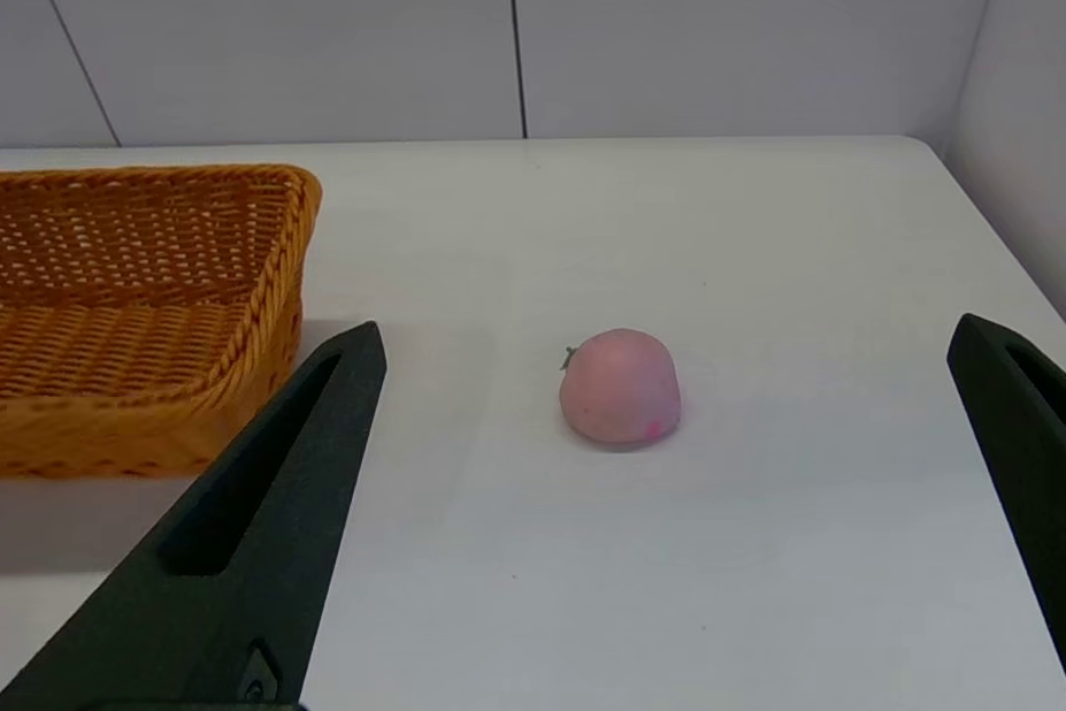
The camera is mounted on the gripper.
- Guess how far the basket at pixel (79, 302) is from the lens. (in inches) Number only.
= 17.7
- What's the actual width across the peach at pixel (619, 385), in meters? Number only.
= 0.057
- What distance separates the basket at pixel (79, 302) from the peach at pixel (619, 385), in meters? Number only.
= 0.349
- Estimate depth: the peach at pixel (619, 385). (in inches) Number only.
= 13.3
